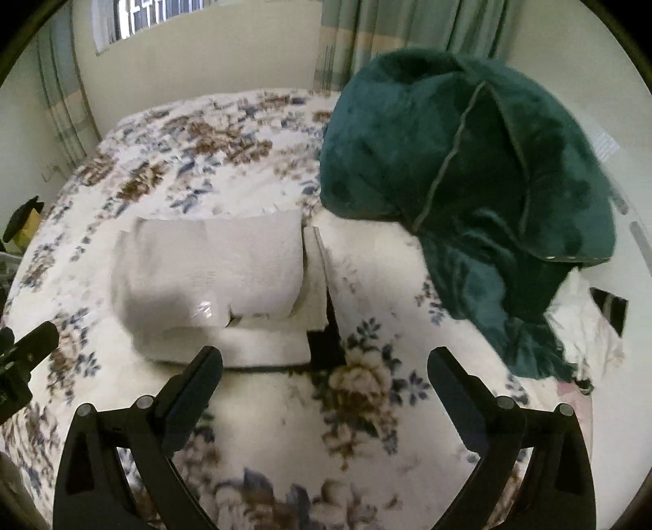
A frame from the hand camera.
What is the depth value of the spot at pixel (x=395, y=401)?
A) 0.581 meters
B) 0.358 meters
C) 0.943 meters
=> B
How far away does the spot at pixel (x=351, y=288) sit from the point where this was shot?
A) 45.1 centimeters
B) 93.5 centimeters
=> A
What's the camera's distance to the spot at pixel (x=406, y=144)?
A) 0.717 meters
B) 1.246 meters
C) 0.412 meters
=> C
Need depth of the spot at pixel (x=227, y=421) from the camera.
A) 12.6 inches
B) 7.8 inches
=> A
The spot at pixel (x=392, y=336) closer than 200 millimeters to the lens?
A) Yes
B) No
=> B
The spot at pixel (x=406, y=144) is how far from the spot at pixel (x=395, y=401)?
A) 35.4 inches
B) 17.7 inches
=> B
